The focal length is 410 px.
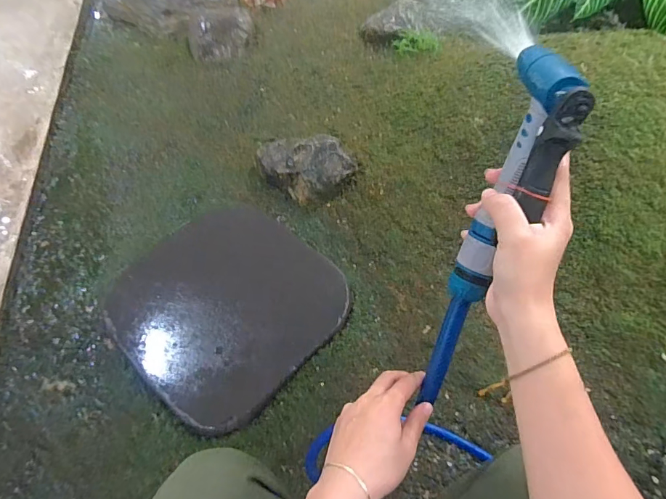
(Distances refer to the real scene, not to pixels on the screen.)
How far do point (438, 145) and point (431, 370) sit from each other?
2.275 ft

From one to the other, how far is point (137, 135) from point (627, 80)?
4.106 ft

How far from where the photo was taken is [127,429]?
802mm

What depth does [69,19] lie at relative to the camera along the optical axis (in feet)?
4.747

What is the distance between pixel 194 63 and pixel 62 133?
458 mm

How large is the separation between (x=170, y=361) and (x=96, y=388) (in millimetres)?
167

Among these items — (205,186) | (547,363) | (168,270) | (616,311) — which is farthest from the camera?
(205,186)

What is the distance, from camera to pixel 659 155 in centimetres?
75.9

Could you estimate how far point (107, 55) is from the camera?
1442 millimetres

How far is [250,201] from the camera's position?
1.037m

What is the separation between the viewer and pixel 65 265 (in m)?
1.002

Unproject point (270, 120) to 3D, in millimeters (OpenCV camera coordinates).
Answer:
(-179, -376, 1177)

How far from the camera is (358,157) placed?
40.32 inches

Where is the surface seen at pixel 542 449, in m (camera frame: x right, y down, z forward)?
(0.139, 0.132, 0.265)

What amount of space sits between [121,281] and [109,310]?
71mm

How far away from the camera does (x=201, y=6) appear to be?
137.9 cm

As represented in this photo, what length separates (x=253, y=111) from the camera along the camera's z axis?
1210 mm

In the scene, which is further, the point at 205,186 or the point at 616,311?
the point at 205,186

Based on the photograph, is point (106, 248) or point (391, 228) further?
point (106, 248)

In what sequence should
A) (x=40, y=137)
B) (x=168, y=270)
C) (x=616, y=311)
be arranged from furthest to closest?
(x=40, y=137) → (x=168, y=270) → (x=616, y=311)

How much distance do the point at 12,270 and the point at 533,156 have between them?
3.745ft

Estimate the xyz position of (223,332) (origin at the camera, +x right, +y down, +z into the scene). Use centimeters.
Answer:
(-22.6, 17.2, 85.0)

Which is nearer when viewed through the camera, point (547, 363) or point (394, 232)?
point (547, 363)
